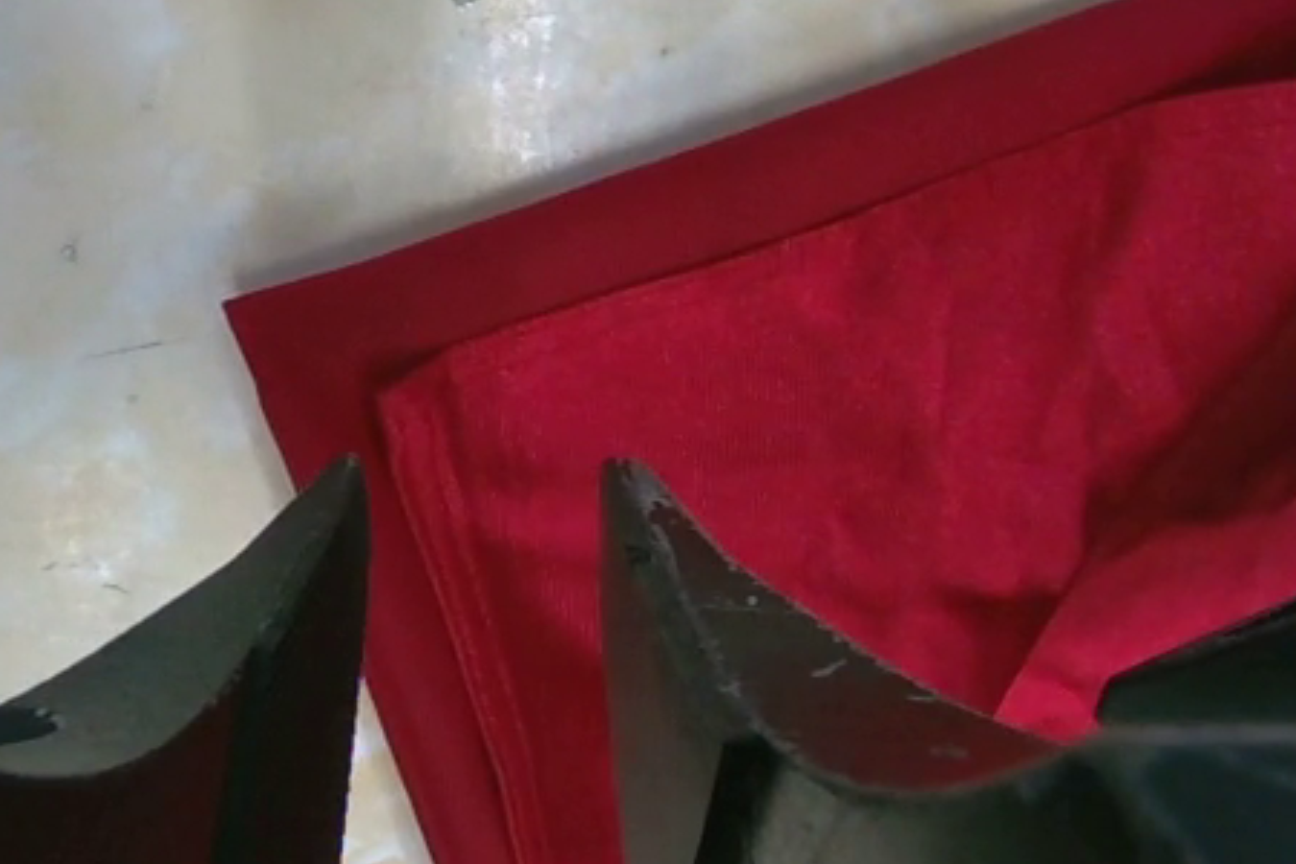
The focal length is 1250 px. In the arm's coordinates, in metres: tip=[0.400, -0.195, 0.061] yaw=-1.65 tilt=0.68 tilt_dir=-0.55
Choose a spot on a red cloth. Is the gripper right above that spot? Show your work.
Red cloth: at (1000, 329)
Spot straight below the gripper: (391, 394)
Error right in the picture ≈ 0.113 m
Error up in the picture ≈ 0.000 m
Picture right, in the arm's axes = (cos(yaw), sin(yaw)) = (cos(-1.65), sin(-1.65)) = (-0.079, -0.997)
Picture up, in the arm's axes = (-sin(yaw), cos(yaw)) = (0.997, -0.079)
Move = error right · picture right + error up · picture up = 0.113 · (-0.079, -0.997) + 0.000 · (0.997, -0.079) = (-0.009, -0.113) m
Goal = tip + move = (0.400, -0.195) + (-0.009, -0.113) = (0.391, -0.308) m
Length of the move = √((-0.009)² + (-0.113)²) = 0.113 m
Lined up (within 0.02 m)? 0.113 ≥ 0.02, so no
